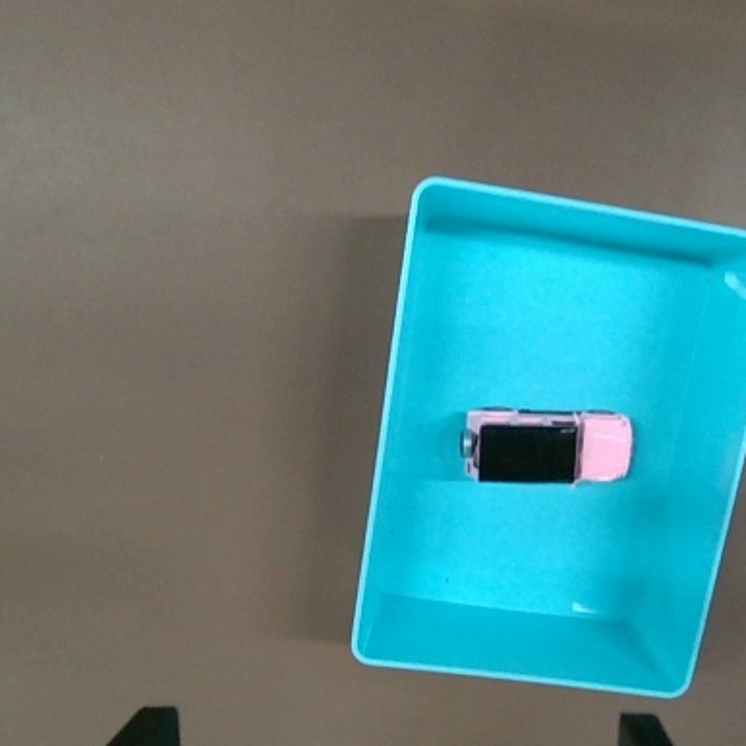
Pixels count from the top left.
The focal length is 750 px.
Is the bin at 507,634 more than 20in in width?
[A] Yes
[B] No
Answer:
B
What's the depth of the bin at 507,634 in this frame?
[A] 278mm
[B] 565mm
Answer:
B
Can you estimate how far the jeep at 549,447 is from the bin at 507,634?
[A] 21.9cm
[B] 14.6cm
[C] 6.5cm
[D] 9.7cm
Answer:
B
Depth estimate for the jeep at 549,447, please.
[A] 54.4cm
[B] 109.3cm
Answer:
A
